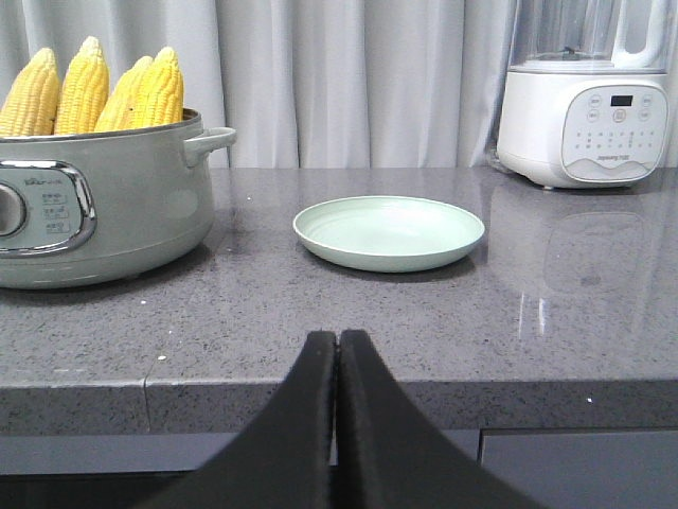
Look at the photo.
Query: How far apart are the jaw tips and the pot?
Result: 14.2 inches.
